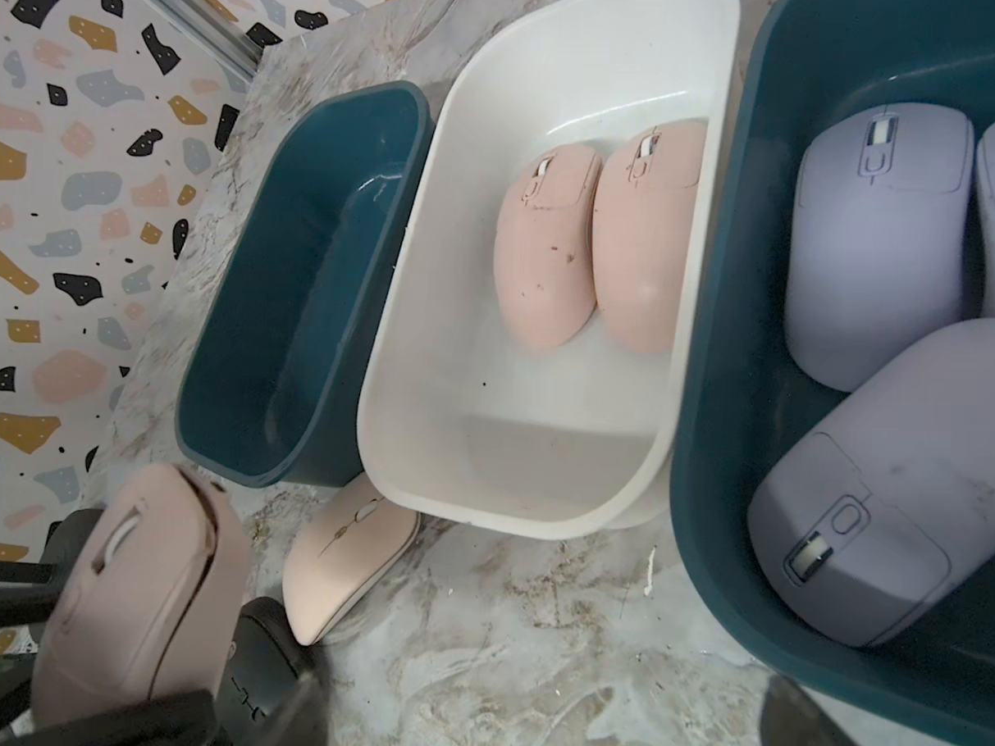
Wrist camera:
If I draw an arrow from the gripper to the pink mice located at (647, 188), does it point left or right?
right

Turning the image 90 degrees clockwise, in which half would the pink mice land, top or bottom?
bottom

